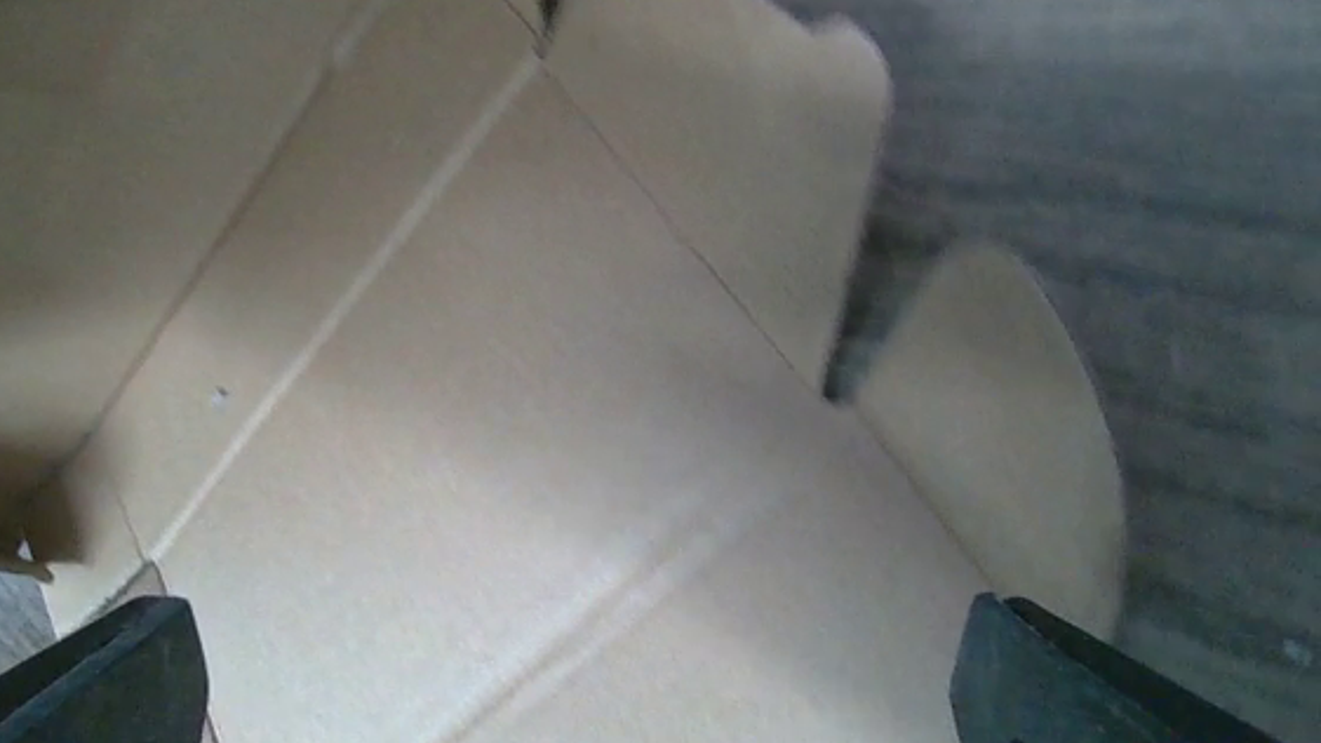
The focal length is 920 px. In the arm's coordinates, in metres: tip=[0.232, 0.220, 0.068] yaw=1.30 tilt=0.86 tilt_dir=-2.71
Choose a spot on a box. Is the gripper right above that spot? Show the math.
Box: pixel (351, 280)
Spot straight below the gripper: (800, 602)
Offset right in the picture ≈ -0.104 m
Offset up in the picture ≈ 0.064 m
Picture right, in the arm's axes = (cos(yaw), sin(yaw)) = (cos(1.30), sin(1.30)) = (0.267, 0.964)
Picture up, in the arm's axes = (-sin(yaw), cos(yaw)) = (-0.964, 0.267)
Move = offset right × picture right + offset up × picture up = -0.104 × (0.267, 0.964) + 0.064 × (-0.964, 0.267) = (-0.089, -0.083) m
New position = tip + move = (0.232, 0.220) + (-0.089, -0.083) = (0.143, 0.137) m
Distance to move = √((-0.089)² + (-0.083)²) = 0.122 m
Lined up (within 0.02 m)? 0.122 ≥ 0.02, so no
